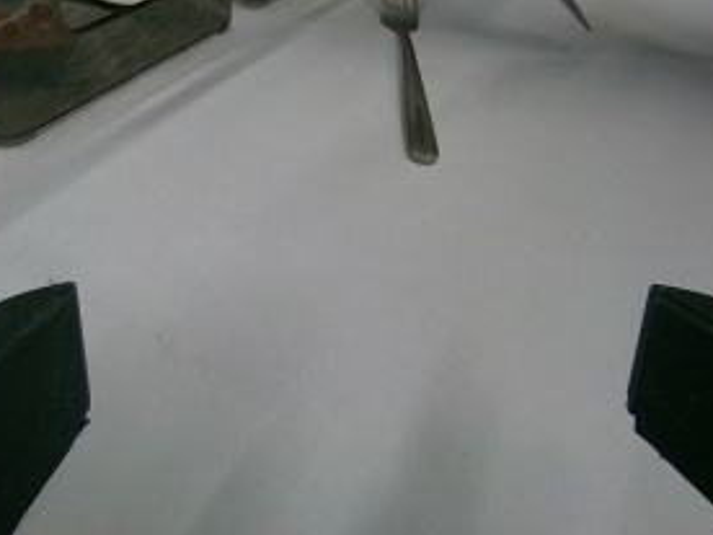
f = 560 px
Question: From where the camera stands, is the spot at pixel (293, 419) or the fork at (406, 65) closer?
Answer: the spot at pixel (293, 419)

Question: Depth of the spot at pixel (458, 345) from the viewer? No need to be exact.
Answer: 0.17m

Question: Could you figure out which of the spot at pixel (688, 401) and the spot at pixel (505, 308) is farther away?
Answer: the spot at pixel (505, 308)

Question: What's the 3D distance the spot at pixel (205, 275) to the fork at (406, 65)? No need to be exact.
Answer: 0.18m

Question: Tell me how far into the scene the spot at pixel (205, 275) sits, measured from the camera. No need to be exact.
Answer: 0.17m

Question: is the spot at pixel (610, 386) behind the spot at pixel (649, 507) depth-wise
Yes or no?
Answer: yes

